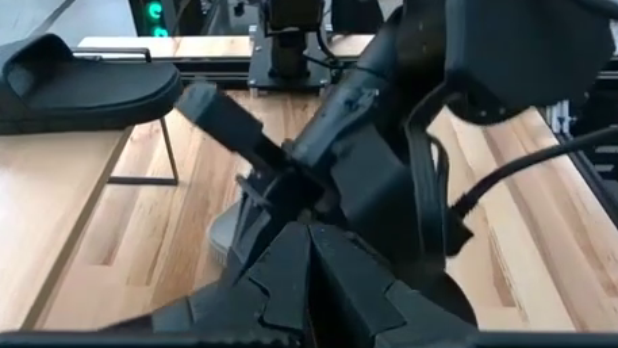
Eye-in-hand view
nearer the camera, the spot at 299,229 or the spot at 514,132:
the spot at 299,229
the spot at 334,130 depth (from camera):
24.1 cm
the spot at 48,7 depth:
299.8 cm
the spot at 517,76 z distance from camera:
19.1 cm
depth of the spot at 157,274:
44.8 cm
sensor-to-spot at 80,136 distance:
37.3 cm
